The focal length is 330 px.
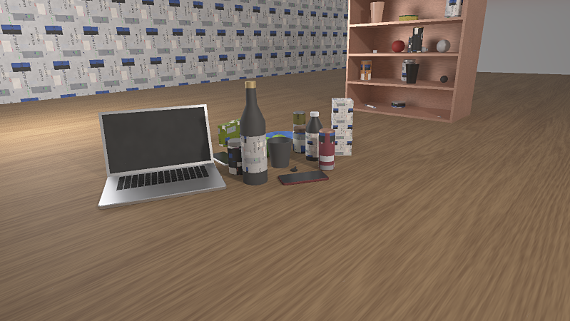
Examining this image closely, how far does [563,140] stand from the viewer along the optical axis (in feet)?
4.533

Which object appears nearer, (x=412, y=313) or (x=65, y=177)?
(x=412, y=313)

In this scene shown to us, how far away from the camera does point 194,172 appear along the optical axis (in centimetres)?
107.8

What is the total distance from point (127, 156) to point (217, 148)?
1.237ft

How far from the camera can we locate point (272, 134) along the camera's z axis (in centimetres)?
153.1

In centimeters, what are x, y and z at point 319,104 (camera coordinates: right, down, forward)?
(24.0, -39.4, 234.4)

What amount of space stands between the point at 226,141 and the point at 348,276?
35.61 inches

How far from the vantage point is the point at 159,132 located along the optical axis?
3.628ft

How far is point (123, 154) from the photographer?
1.069m

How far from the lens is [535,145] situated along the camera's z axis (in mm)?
1324

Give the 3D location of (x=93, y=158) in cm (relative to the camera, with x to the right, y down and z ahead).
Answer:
(-73.8, -1.0, 128.4)

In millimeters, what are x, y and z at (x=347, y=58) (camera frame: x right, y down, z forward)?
(385, -629, 2042)

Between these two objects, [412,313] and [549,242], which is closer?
[412,313]

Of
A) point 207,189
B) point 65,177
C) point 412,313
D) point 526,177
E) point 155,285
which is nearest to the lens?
point 412,313

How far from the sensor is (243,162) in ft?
3.251

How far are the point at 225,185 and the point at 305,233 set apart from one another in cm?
33.5

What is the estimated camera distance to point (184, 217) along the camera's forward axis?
819mm

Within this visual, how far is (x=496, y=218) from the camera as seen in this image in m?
0.783

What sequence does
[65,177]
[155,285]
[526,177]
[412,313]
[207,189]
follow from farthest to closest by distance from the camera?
[65,177] > [526,177] > [207,189] > [155,285] > [412,313]

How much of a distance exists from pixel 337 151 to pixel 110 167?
774 mm

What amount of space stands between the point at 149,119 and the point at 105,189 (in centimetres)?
26.6

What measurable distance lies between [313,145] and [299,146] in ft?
0.342

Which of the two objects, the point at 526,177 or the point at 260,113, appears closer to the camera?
the point at 260,113
